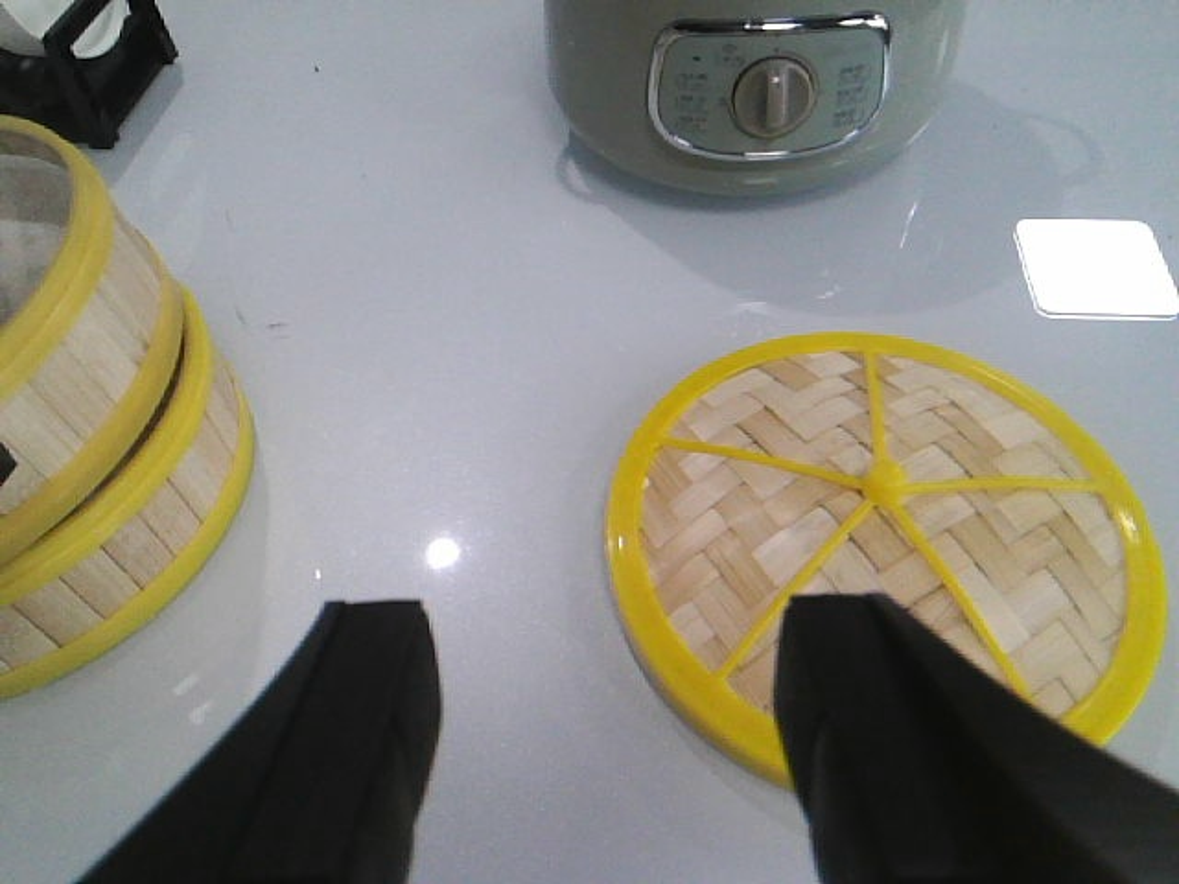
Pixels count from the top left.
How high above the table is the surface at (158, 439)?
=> 0.065 m.
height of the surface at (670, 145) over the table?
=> 0.053 m.
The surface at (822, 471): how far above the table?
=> 0.038 m.
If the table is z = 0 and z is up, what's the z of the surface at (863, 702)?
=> 0.258 m.
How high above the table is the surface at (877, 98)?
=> 0.074 m.
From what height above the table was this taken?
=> 0.343 m.
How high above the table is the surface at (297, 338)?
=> 0.000 m.
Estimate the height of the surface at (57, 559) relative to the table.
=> 0.059 m.
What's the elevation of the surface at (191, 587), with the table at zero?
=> 0.000 m.
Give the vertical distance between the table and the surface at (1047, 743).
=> 0.268 m.
